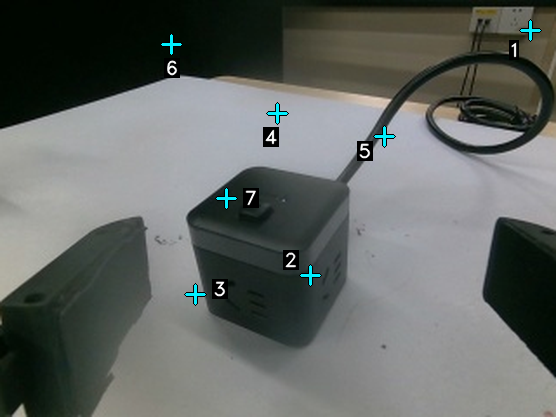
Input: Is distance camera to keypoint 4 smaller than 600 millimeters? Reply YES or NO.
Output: YES
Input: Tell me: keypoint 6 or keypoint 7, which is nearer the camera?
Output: keypoint 7
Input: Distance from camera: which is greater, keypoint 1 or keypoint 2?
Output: keypoint 1
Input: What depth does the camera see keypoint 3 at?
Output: 205 millimeters
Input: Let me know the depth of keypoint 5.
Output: 363 millimeters
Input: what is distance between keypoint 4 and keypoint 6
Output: 707 millimeters
